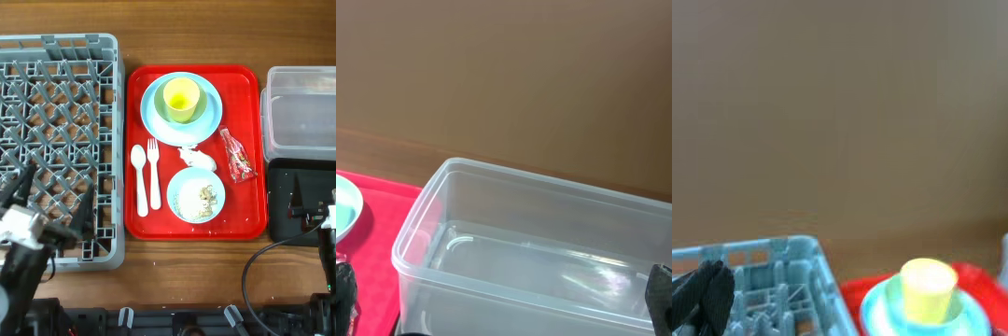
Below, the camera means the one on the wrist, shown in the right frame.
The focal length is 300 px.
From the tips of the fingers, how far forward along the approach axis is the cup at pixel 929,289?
The approach depth from the fingertips to the cup at pixel 929,289 is about 8.4 inches.
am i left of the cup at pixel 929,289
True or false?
True.
